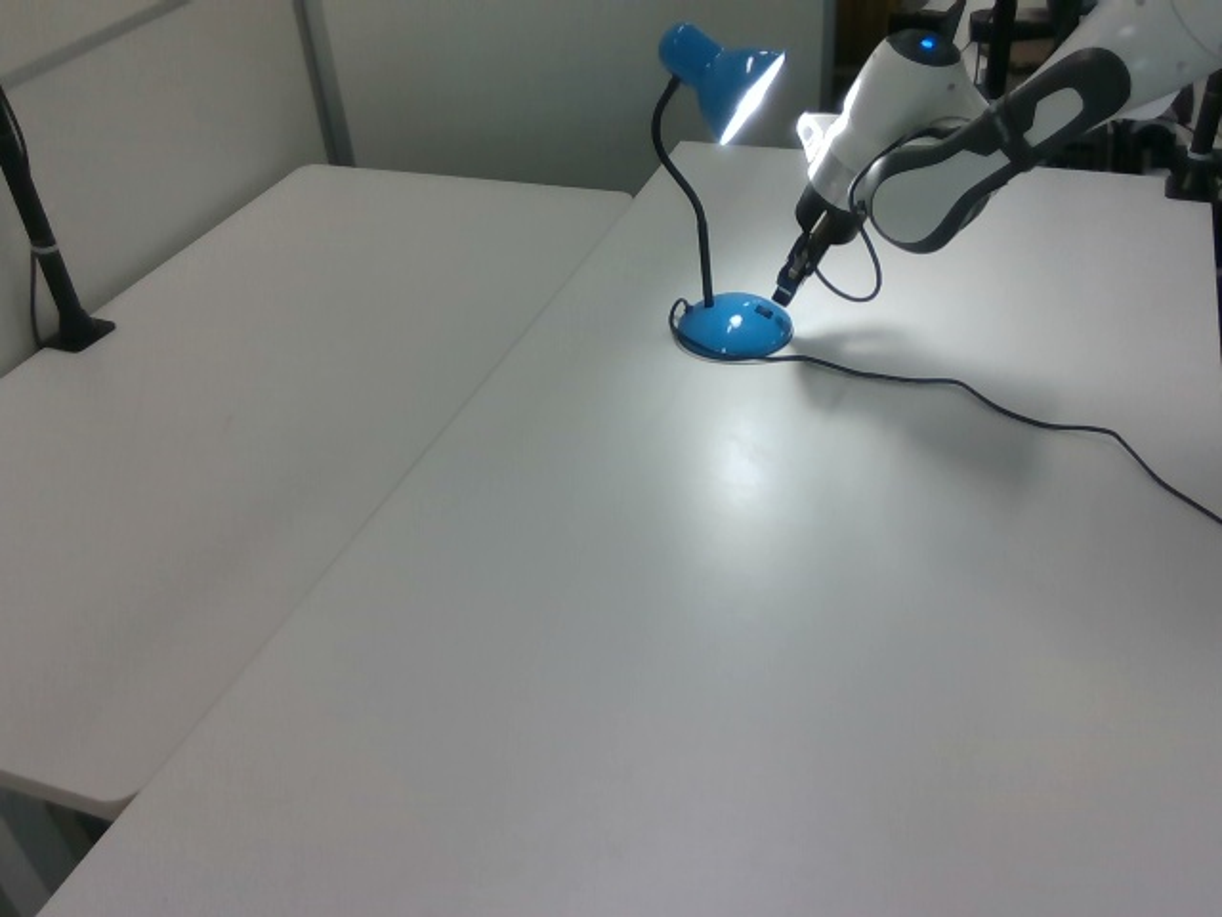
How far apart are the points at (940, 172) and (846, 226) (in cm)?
21.0
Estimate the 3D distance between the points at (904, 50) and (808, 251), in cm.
24.8
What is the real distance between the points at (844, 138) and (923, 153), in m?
0.14
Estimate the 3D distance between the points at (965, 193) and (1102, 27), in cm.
16.9
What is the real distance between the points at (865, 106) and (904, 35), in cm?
7.2
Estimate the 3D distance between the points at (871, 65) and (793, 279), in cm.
24.9
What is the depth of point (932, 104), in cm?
110.6
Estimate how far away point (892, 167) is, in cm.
106.5
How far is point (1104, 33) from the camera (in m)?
0.94
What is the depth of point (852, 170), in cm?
117.7
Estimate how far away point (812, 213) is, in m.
1.24
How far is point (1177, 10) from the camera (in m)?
0.91
